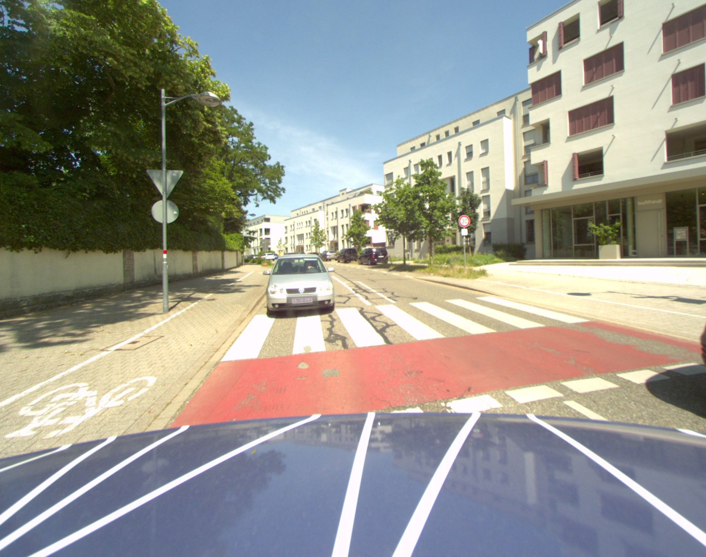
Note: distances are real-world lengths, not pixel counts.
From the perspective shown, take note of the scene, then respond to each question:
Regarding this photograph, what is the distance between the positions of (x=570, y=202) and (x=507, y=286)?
12.2 metres

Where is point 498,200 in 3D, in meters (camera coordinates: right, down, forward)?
(14.53, -7.74, 29.41)

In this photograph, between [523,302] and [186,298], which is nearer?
[523,302]

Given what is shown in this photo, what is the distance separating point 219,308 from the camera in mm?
9377

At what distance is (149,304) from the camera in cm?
1009

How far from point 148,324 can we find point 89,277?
14.7ft

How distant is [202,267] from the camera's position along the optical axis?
1899 cm

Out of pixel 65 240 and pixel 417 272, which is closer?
pixel 65 240

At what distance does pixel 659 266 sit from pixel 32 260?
74.2ft

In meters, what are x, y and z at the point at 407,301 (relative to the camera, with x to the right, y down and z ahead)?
(1.73, 0.69, 9.64)

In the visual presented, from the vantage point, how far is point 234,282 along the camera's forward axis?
16.3 metres

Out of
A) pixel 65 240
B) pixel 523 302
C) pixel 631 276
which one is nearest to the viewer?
pixel 523 302

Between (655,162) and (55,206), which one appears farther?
(655,162)

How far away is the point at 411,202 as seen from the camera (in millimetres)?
17138

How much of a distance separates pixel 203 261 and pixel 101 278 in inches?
334

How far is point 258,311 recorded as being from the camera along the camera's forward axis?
931cm

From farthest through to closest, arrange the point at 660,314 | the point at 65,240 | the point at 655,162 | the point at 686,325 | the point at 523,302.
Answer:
the point at 655,162 > the point at 65,240 > the point at 523,302 > the point at 660,314 > the point at 686,325

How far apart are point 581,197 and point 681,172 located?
176 inches

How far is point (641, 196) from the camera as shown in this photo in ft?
51.9

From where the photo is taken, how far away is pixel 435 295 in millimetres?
10402

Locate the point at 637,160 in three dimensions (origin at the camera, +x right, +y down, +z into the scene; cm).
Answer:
(1585, -655, 1586)

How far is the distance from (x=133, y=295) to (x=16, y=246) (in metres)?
4.13

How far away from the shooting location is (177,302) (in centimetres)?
1047
